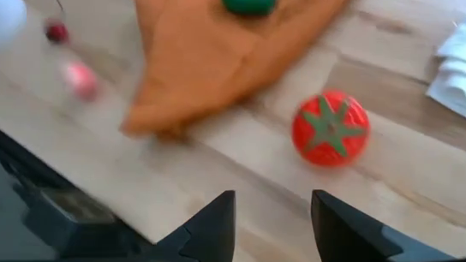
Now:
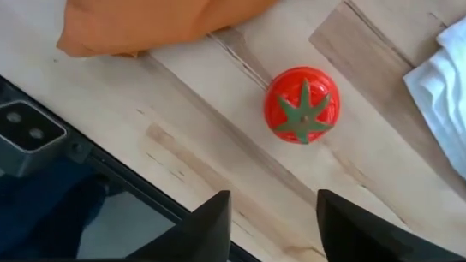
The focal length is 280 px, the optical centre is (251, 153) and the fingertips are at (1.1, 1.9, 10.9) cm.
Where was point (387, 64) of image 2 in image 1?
[405, 90]
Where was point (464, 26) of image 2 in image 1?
[454, 37]
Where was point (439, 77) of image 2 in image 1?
[458, 74]
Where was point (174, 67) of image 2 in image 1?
[210, 141]
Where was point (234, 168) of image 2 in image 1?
[280, 231]
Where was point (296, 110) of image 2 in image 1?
[320, 119]
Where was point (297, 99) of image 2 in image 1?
[318, 109]
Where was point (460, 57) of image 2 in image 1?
out of view
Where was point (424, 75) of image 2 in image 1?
[444, 81]
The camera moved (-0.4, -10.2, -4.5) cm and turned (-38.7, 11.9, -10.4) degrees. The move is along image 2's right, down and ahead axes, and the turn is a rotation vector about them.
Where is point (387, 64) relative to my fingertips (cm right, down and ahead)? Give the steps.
In image 1: (405, 90)
Lens distortion: small
With the camera's turn undone = (405, 90) rotated by (38.7, -11.9, 10.4) degrees = (417, -123)
Parallax in y = -123 − 64 = -187 px
Pixels from centre = -123 − 153 = -276 px
Depth = (focal length × move down − pixels from centre × move ahead) ÷ parallax = (280 × (-10.2) − (-276) × (-4.5)) ÷ (-187) = (-2856 − 1242) ÷ (-187) = -4098 ÷ (-187) = 21.9 cm
Right of the camera ≈ 10.7 cm
Down from the camera ≈ -7.1 cm
From the fingertips = (right, down, depth) − fingertips = (10.7, -7.1, 21.9) − (1.1, 1.9, 10.9) = (9.6, -9.0, 11.0) cm
Between the fingers? no
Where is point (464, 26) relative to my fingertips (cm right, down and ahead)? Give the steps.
In image 1: (454, 37)
Lens distortion: small
With the camera's turn undone = (454, 37) rotated by (38.7, -11.9, 10.4) degrees = (519, -203)
Parallax in y = -203 − 26 = -229 px
Pixels from centre = -203 − 153 = -356 px
Depth = (focal length × move down − pixels from centre × move ahead) ÷ parallax = (280 × (-10.2) − (-356) × (-4.5)) ÷ (-229) = (-2856 − 1602) ÷ (-229) = -4458 ÷ (-229) = 19.5 cm
Right of the camera ≈ 15.1 cm
Down from the camera ≈ -9.0 cm
From the fingertips = (right, down, depth) − fingertips = (15.1, -9.0, 19.5) − (1.1, 1.9, 10.9) = (14.0, -10.9, 8.6) cm
Between the fingers? no
